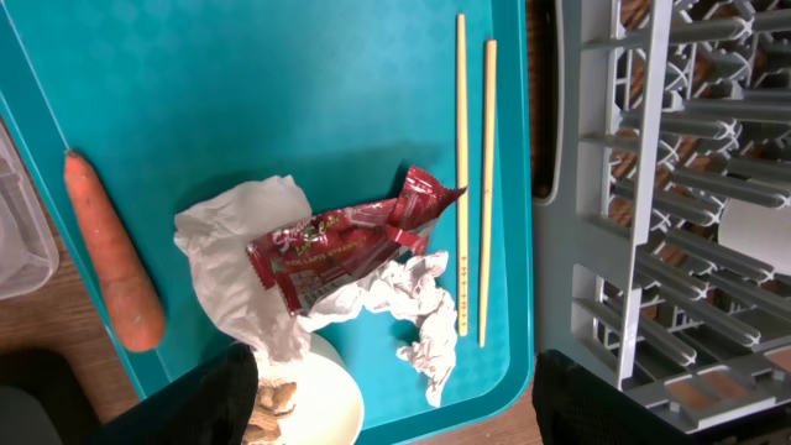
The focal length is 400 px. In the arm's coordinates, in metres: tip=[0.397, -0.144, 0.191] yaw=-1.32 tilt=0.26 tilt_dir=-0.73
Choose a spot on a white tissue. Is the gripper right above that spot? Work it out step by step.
White tissue: at (265, 204)
Going straight down, the gripper lands at: (335, 187)
Offset right in the picture: about -0.045 m
Offset up in the picture: about -0.007 m
Picture right, in the arm's axes = (cos(yaw), sin(yaw)) = (cos(-1.32), sin(-1.32)) = (0.248, -0.969)
Picture up, in the arm's axes = (-sin(yaw), cos(yaw)) = (0.969, 0.248)
Move = offset right * picture right + offset up * picture up = -0.045 * (0.248, -0.969) + (-0.007) * (0.969, 0.248) = (-0.018, 0.042) m
New position = tip + move = (0.397, -0.144) + (-0.018, 0.042) = (0.379, -0.102) m
Length of the move = sqrt((-0.018)^2 + 0.042^2) = 0.046 m
Lined up (within 0.02 m)? 0.046 >= 0.02, so no
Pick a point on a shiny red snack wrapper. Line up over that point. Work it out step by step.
Shiny red snack wrapper: at (317, 255)
Going straight down, the gripper lands at: (335, 187)
Offset right in the picture: about -0.015 m
Offset up in the picture: about -0.035 m
Picture right, in the arm's axes = (cos(yaw), sin(yaw)) = (cos(-1.32), sin(-1.32)) = (0.248, -0.969)
Picture up, in the arm's axes = (-sin(yaw), cos(yaw)) = (0.969, 0.248)
Move = offset right * picture right + offset up * picture up = -0.015 * (0.248, -0.969) + (-0.035) * (0.969, 0.248) = (-0.038, 0.006) m
New position = tip + move = (0.397, -0.144) + (-0.038, 0.006) = (0.359, -0.138) m
Length of the move = sqrt((-0.038)^2 + 0.006^2) = 0.038 m
Lined up to begin with (within 0.02 m)? 0.038 >= 0.02, so no
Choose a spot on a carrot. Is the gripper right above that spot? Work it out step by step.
Carrot: at (127, 288)
Going straight down, the gripper lands at: (335, 187)
Offset right in the picture: about -0.130 m
Offset up in the picture: about -0.053 m
Picture right, in the arm's axes = (cos(yaw), sin(yaw)) = (cos(-1.32), sin(-1.32)) = (0.248, -0.969)
Picture up, in the arm's axes = (-sin(yaw), cos(yaw)) = (0.969, 0.248)
Move = offset right * picture right + offset up * picture up = -0.130 * (0.248, -0.969) + (-0.053) * (0.969, 0.248) = (-0.084, 0.113) m
New position = tip + move = (0.397, -0.144) + (-0.084, 0.113) = (0.313, -0.031) m
Length of the move = sqrt((-0.084)^2 + 0.113^2) = 0.141 m
Lined up (within 0.02 m)? 0.141 >= 0.02, so no
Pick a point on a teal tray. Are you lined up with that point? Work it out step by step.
Teal tray: at (207, 94)
Going straight down, the gripper lands at: (335, 187)
Offset right in the picture: about -0.074 m
Offset up in the picture: about 0.060 m
Picture right, in the arm's axes = (cos(yaw), sin(yaw)) = (cos(-1.32), sin(-1.32)) = (0.248, -0.969)
Picture up, in the arm's axes = (-sin(yaw), cos(yaw)) = (0.969, 0.248)
Move = offset right * picture right + offset up * picture up = -0.074 * (0.248, -0.969) + 0.060 * (0.969, 0.248) = (0.040, 0.087) m
New position = tip + move = (0.397, -0.144) + (0.040, 0.087) = (0.437, -0.057) m
Length of the move = sqrt(0.040^2 + 0.087^2) = 0.096 m
Lined up (within 0.02 m)? 0.096 >= 0.02, so no
